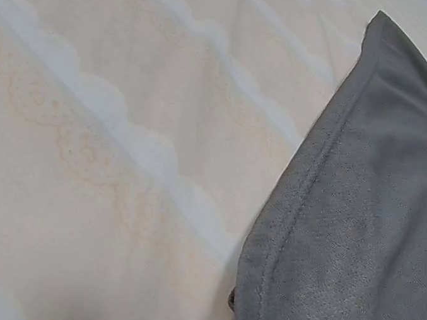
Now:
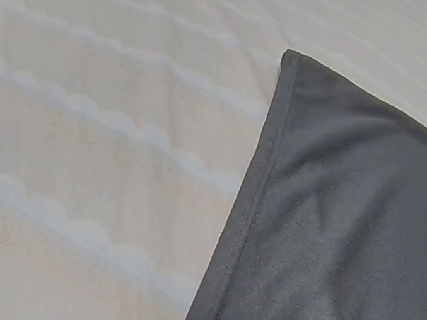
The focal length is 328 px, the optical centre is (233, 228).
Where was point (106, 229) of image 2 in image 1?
[126, 100]
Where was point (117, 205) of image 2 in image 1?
[149, 80]
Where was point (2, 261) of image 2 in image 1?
out of view
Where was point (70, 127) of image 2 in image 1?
out of view
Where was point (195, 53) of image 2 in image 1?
out of view
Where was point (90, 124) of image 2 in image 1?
out of view
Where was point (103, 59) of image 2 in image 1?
out of view
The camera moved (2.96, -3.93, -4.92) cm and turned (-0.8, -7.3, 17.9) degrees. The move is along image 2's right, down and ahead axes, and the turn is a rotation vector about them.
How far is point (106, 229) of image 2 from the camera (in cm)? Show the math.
In image 1: (126, 100)
Lens distortion: too large to triangulate
Depth ~ 17.4 cm
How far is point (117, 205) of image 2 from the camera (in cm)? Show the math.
In image 1: (149, 80)
Lens distortion: too large to triangulate
Depth ~ 18.2 cm
